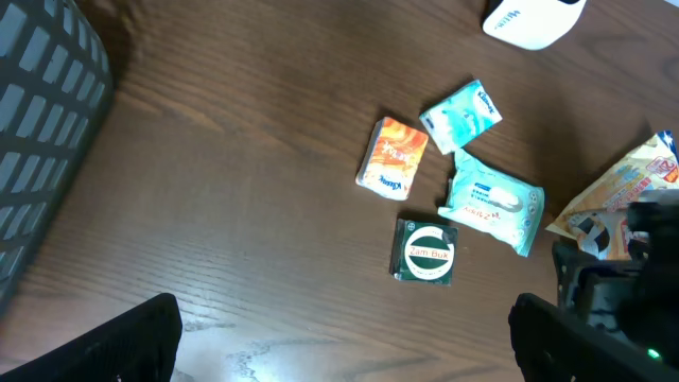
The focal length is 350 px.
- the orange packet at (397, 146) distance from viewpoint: 35.1 cm.
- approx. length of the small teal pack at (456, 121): 7.6 cm.
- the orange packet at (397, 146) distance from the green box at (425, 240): 10.1 cm.
